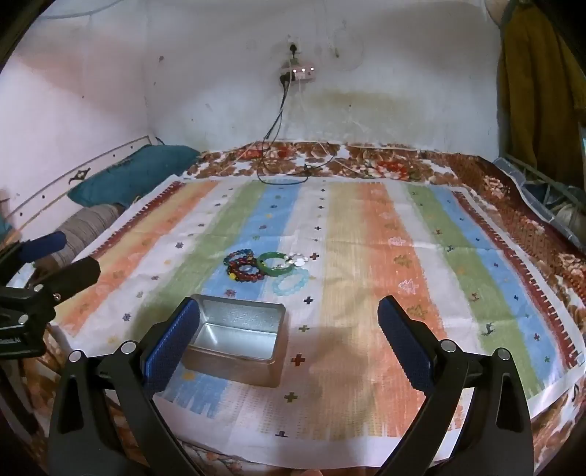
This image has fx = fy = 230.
How far back is the point at (149, 144) relative to the point at (274, 372), as seen by the camera?
~88 cm.
Tell me by how much the point at (138, 187) is farther from the camera than the point at (336, 278).
~36 cm.
Tell me the distance from the viewpoint to the point at (312, 123).
~101 cm.
